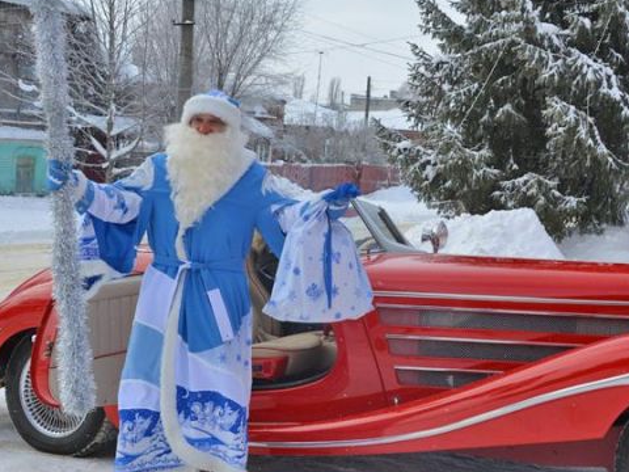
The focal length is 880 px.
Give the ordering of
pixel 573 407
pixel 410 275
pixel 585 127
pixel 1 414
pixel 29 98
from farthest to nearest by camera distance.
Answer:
pixel 29 98 > pixel 585 127 > pixel 1 414 > pixel 410 275 > pixel 573 407

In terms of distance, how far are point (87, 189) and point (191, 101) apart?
623 millimetres

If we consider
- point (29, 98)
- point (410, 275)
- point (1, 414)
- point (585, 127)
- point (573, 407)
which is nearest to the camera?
point (573, 407)

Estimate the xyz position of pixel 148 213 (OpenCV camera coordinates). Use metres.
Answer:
(-0.74, -0.10, 4.00)

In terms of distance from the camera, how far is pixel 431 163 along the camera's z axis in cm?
1276

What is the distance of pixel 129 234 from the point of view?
411 cm

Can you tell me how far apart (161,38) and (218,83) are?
2464mm

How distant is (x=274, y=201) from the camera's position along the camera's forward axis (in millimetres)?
3972

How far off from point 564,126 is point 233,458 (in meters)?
8.14

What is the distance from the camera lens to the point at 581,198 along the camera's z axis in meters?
11.5

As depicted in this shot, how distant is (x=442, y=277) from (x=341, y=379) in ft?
2.40

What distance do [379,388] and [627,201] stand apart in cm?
845

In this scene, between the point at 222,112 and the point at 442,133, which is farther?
the point at 442,133

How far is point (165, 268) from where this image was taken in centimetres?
391

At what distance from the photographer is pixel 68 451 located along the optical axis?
4878mm

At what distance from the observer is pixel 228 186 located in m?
3.91

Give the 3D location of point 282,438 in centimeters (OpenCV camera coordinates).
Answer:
(-16, 99, 433)

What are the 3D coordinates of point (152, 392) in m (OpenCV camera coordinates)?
(-0.69, 0.67, 3.82)

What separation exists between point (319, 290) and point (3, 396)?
3.25 meters

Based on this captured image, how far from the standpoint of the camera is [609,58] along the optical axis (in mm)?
11526

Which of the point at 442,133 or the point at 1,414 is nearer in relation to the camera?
the point at 1,414

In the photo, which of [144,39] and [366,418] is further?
[144,39]

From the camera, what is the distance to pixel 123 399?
3.82 meters
